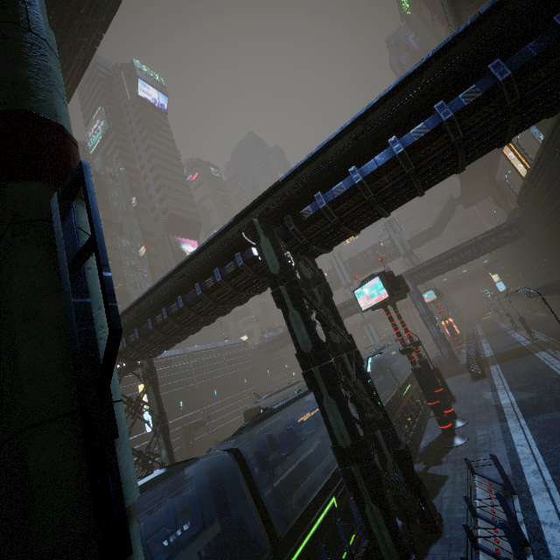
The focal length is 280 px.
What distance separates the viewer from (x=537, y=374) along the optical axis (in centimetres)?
1917

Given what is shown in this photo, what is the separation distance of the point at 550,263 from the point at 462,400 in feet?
65.5

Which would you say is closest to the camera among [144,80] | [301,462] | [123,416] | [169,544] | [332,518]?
[123,416]

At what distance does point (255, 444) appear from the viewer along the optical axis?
1973 cm

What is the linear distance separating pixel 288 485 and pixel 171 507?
5213mm

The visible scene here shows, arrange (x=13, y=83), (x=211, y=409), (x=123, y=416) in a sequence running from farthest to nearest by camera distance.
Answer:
(x=211, y=409) > (x=13, y=83) > (x=123, y=416)

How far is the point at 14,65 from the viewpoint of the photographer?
3.68 meters

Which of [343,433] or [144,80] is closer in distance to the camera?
[343,433]

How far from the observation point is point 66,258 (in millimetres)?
2779

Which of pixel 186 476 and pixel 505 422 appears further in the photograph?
pixel 186 476

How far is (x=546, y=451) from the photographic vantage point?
10.7 metres

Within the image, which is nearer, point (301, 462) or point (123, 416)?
point (123, 416)

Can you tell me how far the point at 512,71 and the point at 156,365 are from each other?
37.1 metres

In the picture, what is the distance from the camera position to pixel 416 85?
7898mm

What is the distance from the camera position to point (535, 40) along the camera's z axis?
21.6ft

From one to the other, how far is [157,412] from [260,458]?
10908 millimetres

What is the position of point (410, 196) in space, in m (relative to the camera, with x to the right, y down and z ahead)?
(4.56, -2.91, 9.75)

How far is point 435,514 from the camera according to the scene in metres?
9.11

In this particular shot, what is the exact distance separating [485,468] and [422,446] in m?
4.40

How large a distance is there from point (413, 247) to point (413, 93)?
57648 mm

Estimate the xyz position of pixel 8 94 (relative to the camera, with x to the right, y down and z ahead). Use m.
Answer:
(-3.37, -2.31, 3.48)

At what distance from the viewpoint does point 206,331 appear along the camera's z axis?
56.4m

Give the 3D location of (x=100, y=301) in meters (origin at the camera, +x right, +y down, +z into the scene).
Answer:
(-2.02, 0.24, 3.15)
